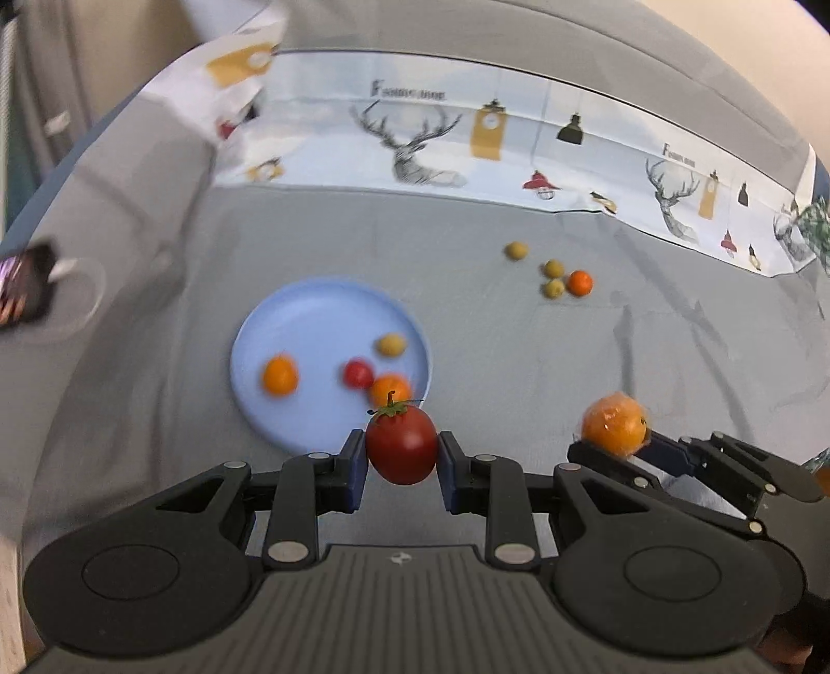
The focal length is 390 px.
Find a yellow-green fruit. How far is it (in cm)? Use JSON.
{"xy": [390, 343], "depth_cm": 38.8}
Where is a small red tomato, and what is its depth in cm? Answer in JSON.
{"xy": [358, 374], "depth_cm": 36.1}
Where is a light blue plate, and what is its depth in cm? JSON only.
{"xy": [312, 322], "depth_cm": 39.9}
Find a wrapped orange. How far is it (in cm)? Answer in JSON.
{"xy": [615, 429], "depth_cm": 18.3}
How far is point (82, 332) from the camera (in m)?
0.212
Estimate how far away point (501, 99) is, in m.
0.561
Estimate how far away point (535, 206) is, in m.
0.599
